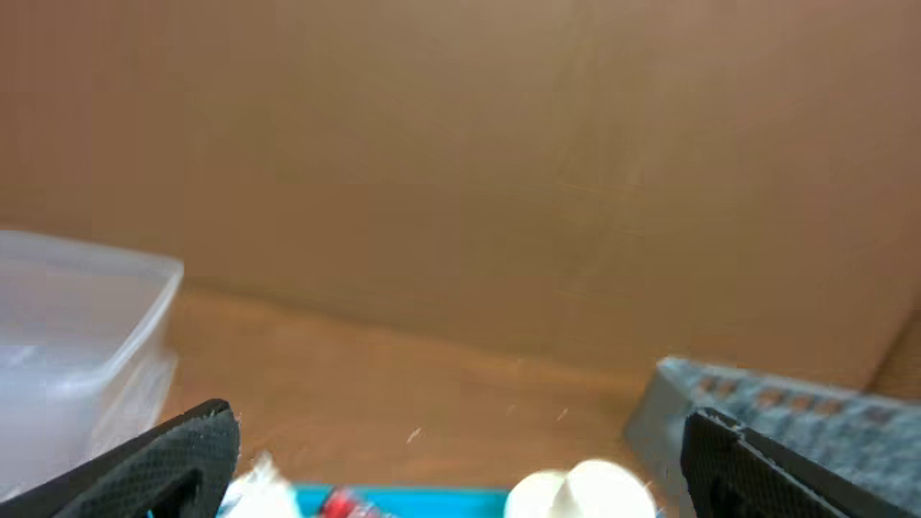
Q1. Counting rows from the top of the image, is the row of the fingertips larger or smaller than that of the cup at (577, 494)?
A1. smaller

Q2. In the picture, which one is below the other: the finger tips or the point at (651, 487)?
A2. the point at (651, 487)

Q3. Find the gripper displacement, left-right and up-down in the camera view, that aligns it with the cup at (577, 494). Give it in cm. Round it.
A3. right by 8, down by 20

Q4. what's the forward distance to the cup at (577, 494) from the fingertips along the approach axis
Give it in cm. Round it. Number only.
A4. 14

